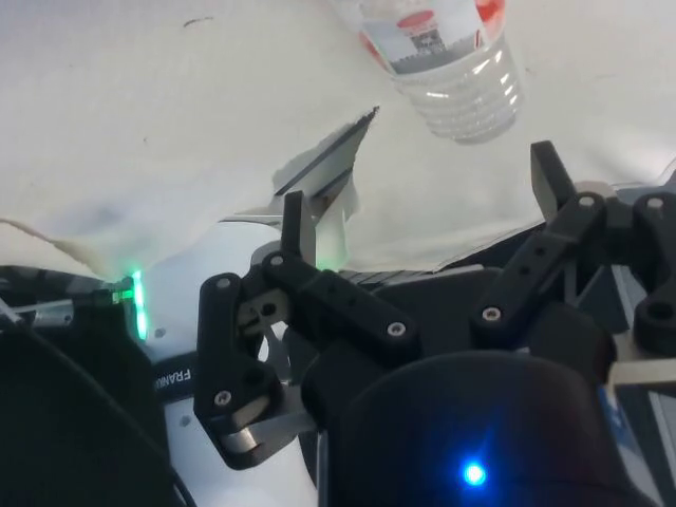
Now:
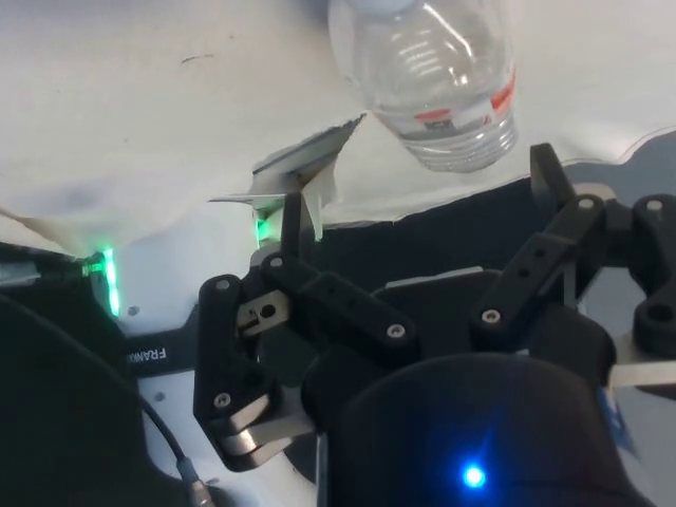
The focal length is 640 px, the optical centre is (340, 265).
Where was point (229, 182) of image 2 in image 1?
[250, 193]
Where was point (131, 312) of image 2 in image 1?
[158, 334]
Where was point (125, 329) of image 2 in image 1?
[151, 354]
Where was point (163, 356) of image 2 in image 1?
[187, 377]
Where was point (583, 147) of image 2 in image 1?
[617, 163]
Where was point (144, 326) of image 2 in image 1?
[169, 349]
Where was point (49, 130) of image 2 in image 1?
[67, 121]
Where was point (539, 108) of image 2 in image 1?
[559, 106]
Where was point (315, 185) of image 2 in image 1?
[338, 201]
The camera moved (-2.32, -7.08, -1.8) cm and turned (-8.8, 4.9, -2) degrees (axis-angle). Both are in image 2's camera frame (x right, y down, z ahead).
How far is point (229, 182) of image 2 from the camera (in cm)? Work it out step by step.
Same point in image 1: (250, 193)
Lens distortion: small
Corrected for the turn = (250, 193) rotated by (8.8, -4.9, 2) degrees = (194, 85)
Shift in y = 85 − 182 = -97 px
Pixels from centre = 85 − 265 = -180 px
Depth = (focal length × move down − pixels from centre × move ahead) / shift = (640 × (-7.08) − (-180) × (-1.8)) / (-97) = (-4531.2 − 324) / (-97) = -4855.2 / (-97) = 50.1 cm
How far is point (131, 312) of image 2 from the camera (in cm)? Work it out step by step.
Same point in image 1: (158, 334)
Lens distortion: small
Corrected for the turn = (158, 334) rotated by (8.8, -4.9, 2) degrees = (97, 228)
Shift in y = 228 − 312 = -84 px
Pixels from centre = 228 − 265 = -37 px
Depth = (focal length × move down − pixels from centre × move ahead) / shift = (640 × (-7.08) − (-37) × (-1.8)) / (-84) = (-4531.2 − 66.6) / (-84) = -4597.8 / (-84) = 54.7 cm
